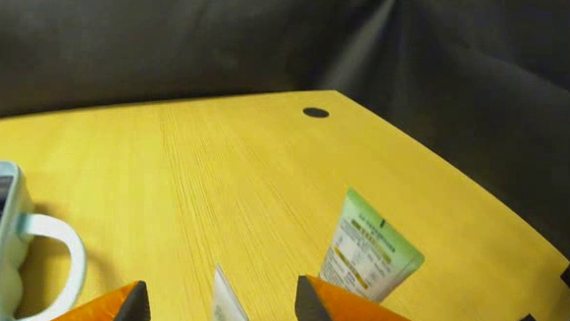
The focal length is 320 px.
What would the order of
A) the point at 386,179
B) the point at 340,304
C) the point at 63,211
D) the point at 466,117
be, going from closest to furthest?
the point at 340,304
the point at 63,211
the point at 386,179
the point at 466,117

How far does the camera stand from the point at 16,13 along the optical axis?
0.352m

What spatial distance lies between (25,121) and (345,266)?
62.9 cm

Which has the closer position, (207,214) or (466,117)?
(207,214)

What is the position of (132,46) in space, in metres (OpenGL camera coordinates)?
(-0.281, 0.249, -0.510)

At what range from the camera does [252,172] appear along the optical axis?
1.367ft

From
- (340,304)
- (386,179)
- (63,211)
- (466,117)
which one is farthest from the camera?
(466,117)

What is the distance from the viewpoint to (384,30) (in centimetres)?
68.9

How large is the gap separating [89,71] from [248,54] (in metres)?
0.327

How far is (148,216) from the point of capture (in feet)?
1.021

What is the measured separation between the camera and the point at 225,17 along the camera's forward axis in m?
0.556

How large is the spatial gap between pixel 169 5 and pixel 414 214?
568 millimetres

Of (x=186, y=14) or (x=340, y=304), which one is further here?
(x=186, y=14)

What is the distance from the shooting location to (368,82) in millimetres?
753

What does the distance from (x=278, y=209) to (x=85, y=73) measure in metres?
0.472

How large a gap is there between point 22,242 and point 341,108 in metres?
0.641

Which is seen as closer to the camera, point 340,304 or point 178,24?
point 340,304

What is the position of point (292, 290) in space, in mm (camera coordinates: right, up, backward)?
(11, -130, -259)

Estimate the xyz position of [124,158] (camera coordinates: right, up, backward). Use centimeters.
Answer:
(-22.7, 0.2, -40.3)

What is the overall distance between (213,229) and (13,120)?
20.17 inches

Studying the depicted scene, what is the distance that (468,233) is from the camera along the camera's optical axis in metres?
0.358

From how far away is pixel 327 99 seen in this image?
0.727 m

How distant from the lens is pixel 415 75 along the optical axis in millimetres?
672
